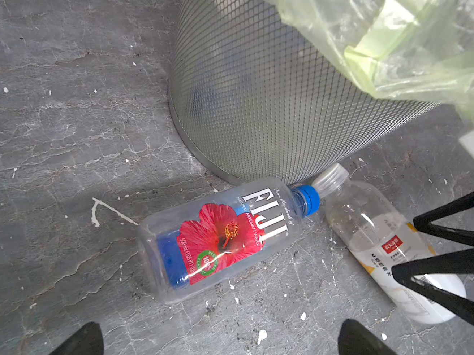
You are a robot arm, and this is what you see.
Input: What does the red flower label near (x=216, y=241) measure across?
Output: 6.0 cm
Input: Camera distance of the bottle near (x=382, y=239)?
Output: 26.5 cm
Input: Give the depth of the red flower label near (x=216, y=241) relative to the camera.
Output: 17.2 cm
